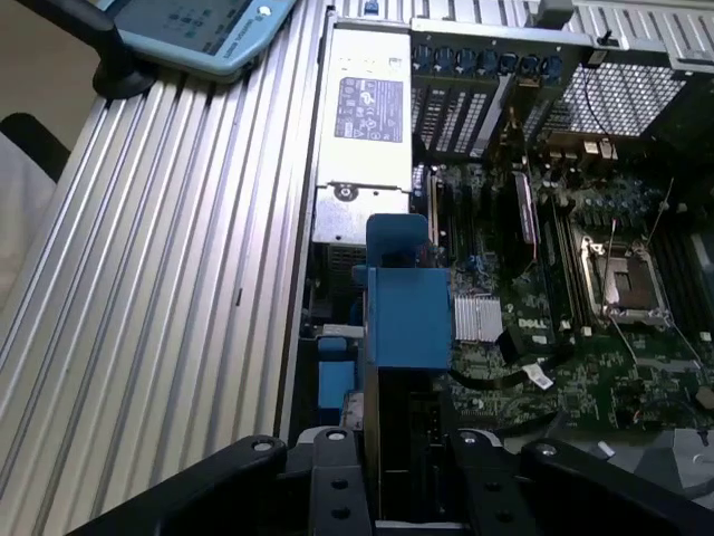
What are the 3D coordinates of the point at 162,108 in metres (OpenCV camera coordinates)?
(-0.237, -0.199, 0.530)

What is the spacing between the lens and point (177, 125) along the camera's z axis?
20.47 inches

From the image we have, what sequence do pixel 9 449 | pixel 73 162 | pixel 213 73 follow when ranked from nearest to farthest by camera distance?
pixel 9 449 → pixel 73 162 → pixel 213 73

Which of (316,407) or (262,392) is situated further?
(262,392)

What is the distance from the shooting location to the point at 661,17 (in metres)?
0.658

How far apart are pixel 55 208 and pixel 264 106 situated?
0.260 meters

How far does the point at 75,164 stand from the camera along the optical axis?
0.488 m

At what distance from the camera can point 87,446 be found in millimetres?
369

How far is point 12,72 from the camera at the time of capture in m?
1.529

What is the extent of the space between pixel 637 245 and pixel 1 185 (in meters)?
0.671

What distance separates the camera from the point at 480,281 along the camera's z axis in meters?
0.431

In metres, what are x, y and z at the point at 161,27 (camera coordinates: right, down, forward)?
(-0.249, -0.311, 0.552)

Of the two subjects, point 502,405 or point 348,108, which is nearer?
point 348,108

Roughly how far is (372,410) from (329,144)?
0.751ft

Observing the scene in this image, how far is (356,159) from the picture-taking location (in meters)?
0.306

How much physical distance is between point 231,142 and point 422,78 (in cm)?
23.8

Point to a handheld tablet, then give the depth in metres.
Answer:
(191,27), 0.556 metres

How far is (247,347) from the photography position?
417 millimetres
